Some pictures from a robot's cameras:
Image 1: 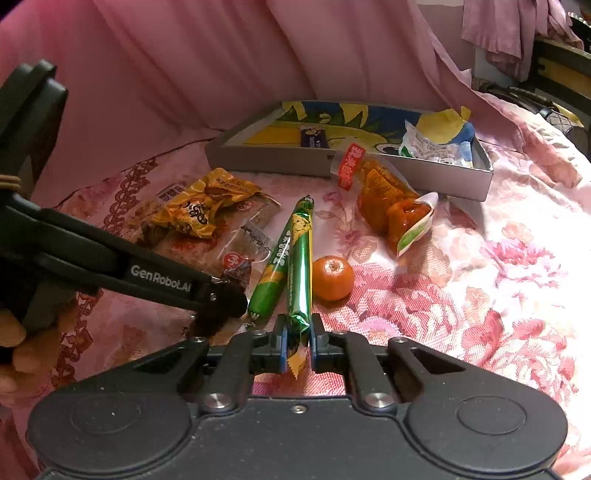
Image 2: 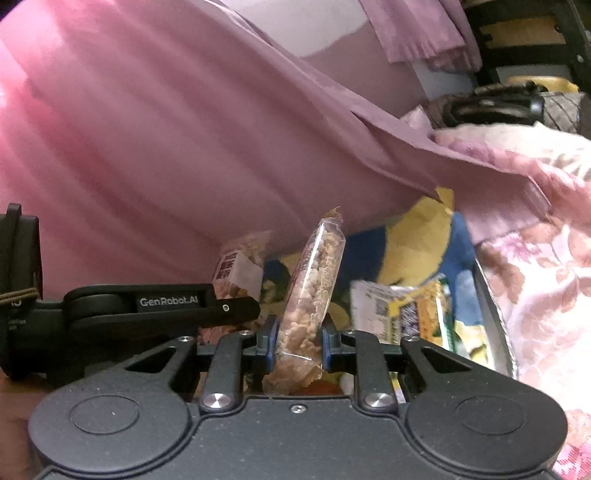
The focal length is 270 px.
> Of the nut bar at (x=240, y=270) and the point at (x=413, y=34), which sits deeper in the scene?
the point at (x=413, y=34)
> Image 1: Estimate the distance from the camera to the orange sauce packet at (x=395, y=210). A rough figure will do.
~23 centimeters
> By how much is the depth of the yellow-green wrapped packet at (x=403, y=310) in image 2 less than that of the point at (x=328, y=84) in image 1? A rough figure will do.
24 centimeters
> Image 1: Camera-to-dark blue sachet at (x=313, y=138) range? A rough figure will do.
~38 centimeters
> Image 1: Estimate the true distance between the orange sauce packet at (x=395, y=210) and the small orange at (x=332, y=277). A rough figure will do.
~9 centimeters
